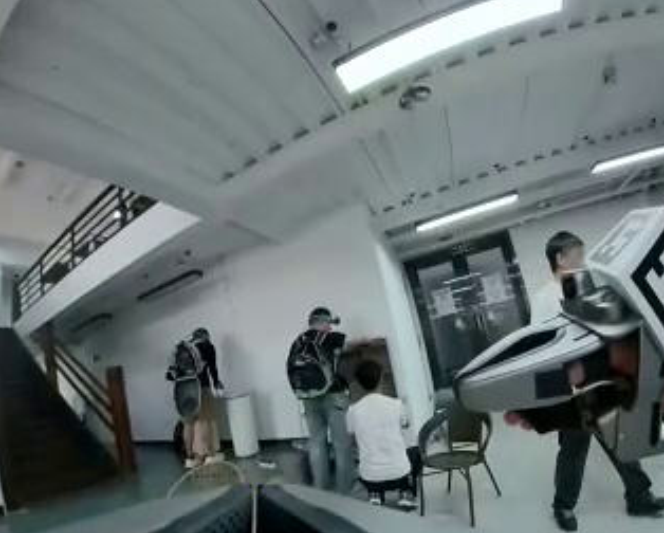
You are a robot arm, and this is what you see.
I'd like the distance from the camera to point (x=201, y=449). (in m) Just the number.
2.93

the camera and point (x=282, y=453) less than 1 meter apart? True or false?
False

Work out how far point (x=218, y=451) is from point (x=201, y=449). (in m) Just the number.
0.38

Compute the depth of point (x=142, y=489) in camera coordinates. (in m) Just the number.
2.10

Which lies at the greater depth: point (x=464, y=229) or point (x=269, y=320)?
point (x=464, y=229)

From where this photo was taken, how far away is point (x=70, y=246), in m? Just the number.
4.04

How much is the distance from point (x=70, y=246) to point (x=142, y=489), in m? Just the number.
4.00

